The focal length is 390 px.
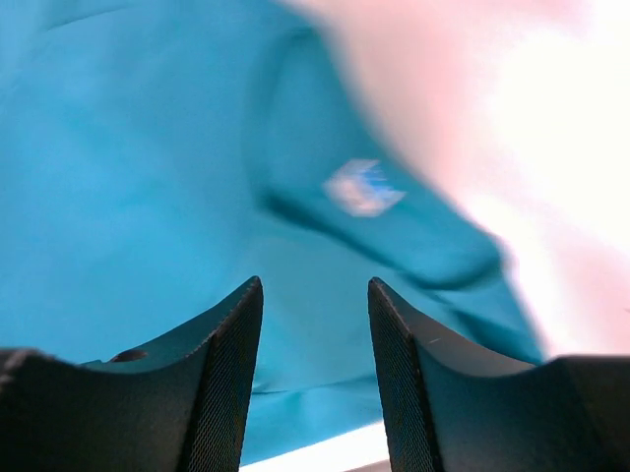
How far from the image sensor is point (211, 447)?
0.08 meters

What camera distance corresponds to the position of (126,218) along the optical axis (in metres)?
0.28

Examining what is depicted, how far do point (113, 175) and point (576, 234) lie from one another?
0.28 metres

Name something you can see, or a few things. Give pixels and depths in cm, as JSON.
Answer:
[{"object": "cloth", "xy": [148, 196], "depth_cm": 26.2}]

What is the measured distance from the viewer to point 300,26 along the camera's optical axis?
0.19 meters

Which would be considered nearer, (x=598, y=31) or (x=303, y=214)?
(x=598, y=31)

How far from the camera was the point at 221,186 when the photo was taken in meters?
0.24

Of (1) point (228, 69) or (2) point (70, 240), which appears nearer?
(1) point (228, 69)

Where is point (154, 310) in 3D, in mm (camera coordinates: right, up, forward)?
(-133, -59, 305)

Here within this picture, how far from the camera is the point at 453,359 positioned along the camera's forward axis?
7.2cm

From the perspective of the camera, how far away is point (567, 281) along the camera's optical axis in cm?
19.9

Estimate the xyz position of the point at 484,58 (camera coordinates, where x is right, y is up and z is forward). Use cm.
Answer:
(7.5, 8.1, 17.3)

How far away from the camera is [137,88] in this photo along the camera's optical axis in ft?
0.76

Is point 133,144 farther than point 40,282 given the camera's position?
No

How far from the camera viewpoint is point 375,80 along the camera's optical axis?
19.1 cm

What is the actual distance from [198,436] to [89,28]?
0.830 feet

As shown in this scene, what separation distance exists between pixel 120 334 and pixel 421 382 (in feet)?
1.08

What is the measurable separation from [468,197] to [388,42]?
8.6 cm
